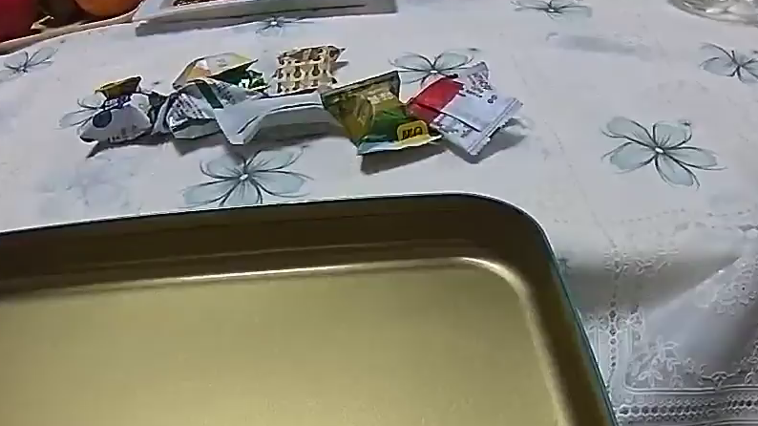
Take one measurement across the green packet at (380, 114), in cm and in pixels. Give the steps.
Real size ≈ 3.9 cm
Endpoints: (348, 136), (401, 102)
Size in pixels = √((401 − 348)² + (136 − 102)²) = 63 px
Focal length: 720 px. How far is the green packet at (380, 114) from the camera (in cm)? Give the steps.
Depth = focal length × real size ÷ size in pixels = 720 × 3.9 ÷ 63 = 44.6 cm
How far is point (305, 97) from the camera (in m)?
0.43
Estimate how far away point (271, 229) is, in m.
0.33
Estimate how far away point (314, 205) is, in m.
0.32
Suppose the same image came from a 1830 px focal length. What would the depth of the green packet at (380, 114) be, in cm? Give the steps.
Depth = focal length × real size ÷ size in pixels = 1830 × 3.9 ÷ 63 = 113.3 cm
